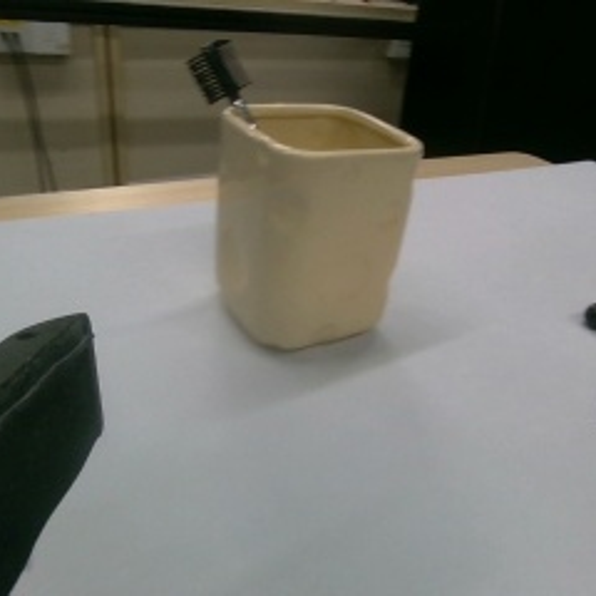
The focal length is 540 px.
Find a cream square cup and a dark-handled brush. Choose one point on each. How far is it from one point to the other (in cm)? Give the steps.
Cream square cup: pixel (319, 167), depth ≈ 22.5 cm
Dark-handled brush: pixel (219, 73), depth ≈ 26.1 cm
Gap in the image plane ≈ 7.2 cm
Depth gap = 26.1 − 22.5 = 3.6 cm
Total distance = √(gap in the image plane² + depth gap²) = √(7.2² + 3.6²) = 8.0 cm
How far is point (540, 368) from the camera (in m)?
0.30
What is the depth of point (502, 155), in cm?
72.6
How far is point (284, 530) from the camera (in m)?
0.20
